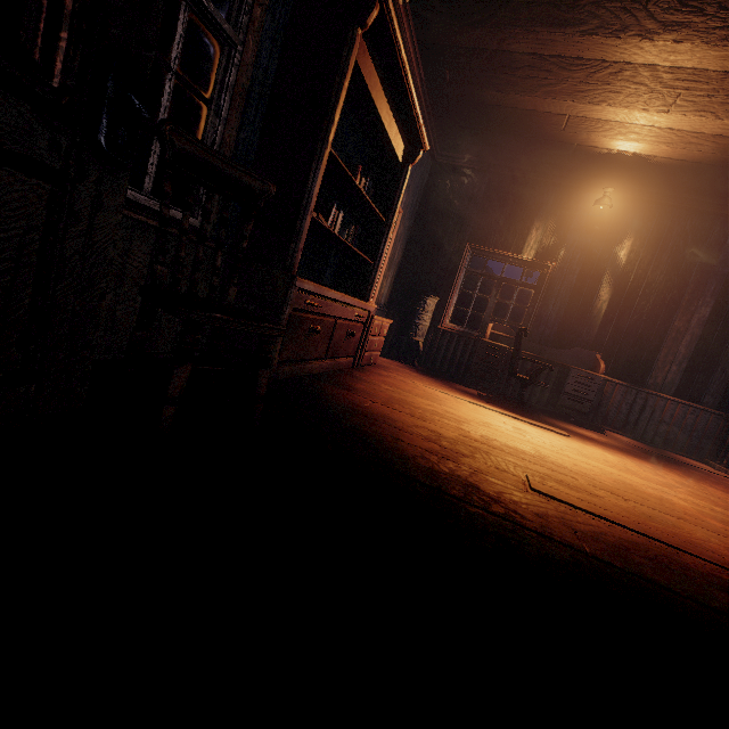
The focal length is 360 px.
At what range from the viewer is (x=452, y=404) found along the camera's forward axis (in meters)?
4.11

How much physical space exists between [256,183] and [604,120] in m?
5.12

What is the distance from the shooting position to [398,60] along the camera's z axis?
2834 mm

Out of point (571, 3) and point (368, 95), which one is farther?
point (571, 3)

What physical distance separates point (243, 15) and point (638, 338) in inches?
268

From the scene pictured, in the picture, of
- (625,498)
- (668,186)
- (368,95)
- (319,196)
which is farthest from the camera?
(668,186)

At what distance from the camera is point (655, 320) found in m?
6.03

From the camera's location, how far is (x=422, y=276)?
23.4 feet

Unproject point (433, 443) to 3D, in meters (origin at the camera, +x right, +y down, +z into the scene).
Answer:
(0.47, 0.53, 2.46)

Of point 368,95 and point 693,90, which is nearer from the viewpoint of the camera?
point 368,95

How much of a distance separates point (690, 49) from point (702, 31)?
0.21 metres

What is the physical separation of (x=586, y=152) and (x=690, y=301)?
2931 millimetres

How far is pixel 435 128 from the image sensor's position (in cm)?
612

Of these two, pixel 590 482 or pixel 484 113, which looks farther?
pixel 484 113

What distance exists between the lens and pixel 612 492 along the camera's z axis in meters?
2.63

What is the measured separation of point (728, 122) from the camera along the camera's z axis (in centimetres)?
414

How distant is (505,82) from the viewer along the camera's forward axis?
4598mm

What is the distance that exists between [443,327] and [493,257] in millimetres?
1550

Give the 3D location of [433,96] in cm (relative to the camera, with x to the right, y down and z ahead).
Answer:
(100, -390, 530)

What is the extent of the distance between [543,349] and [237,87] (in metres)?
5.91

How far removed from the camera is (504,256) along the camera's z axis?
662 centimetres

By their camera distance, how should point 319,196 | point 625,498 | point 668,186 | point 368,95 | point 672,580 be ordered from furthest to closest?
point 668,186
point 319,196
point 368,95
point 625,498
point 672,580

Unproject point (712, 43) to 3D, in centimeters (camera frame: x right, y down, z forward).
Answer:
(318, -293, 333)
